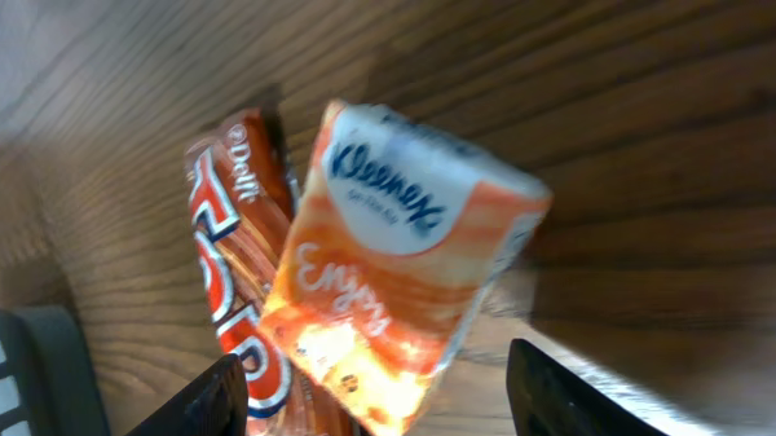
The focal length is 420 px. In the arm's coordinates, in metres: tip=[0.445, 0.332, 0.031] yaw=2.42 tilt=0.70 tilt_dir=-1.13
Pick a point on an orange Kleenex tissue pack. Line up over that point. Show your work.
Orange Kleenex tissue pack: pixel (395, 285)
Where the gripper would land: (386, 370)
Gap right in the picture ≈ 0.004 m
Gap up in the picture ≈ 0.022 m
Picture right, in the arm's axes = (cos(yaw), sin(yaw)) = (cos(2.42), sin(2.42)) = (-0.751, 0.661)
Picture up, in the arm's axes = (-sin(yaw), cos(yaw)) = (-0.661, -0.751)
Move = gap right * picture right + gap up * picture up = 0.004 * (-0.751, 0.661) + 0.022 * (-0.661, -0.751) = (-0.018, -0.014) m
Target = tip + move = (0.445, 0.332) + (-0.018, -0.014) = (0.427, 0.318) m
Distance to move = sqrt((-0.018)^2 + (-0.014)^2) = 0.023 m
Lined up to begin with (within 0.02 m)? 0.023 >= 0.02, so no
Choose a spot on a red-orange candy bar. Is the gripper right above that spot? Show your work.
Red-orange candy bar: pixel (234, 280)
Where the gripper would land: (386, 370)
Gap right in the picture ≈ -0.060 m
Gap up in the picture ≈ 0.011 m
Picture right, in the arm's axes = (cos(yaw), sin(yaw)) = (cos(2.42), sin(2.42)) = (-0.751, 0.661)
Picture up, in the arm's axes = (-sin(yaw), cos(yaw)) = (-0.661, -0.751)
Move = gap right * picture right + gap up * picture up = -0.060 * (-0.751, 0.661) + 0.011 * (-0.661, -0.751) = (0.038, -0.048) m
Target = tip + move = (0.445, 0.332) + (0.038, -0.048) = (0.483, 0.284) m
Distance to move = sqrt(0.038^2 + (-0.048)^2) = 0.061 m
Lined up (within 0.02 m)? 0.061 >= 0.02, so no
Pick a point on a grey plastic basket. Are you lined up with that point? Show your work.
Grey plastic basket: pixel (8, 375)
Where the gripper would land: (386, 370)
Gap right in the picture ≈ -0.281 m
Gap up in the picture ≈ -0.088 m
Picture right, in the arm's axes = (cos(yaw), sin(yaw)) = (cos(2.42), sin(2.42)) = (-0.751, 0.661)
Picture up, in the arm's axes = (-sin(yaw), cos(yaw)) = (-0.661, -0.751)
Move = gap right * picture right + gap up * picture up = -0.281 * (-0.751, 0.661) + (-0.088) * (-0.661, -0.751) = (0.269, -0.120) m
Target = tip + move = (0.445, 0.332) + (0.269, -0.120) = (0.714, 0.212) m
Distance to move = sqrt(0.269^2 + (-0.120)^2) = 0.295 m
Lined up (within 0.02 m)? 0.295 >= 0.02, so no
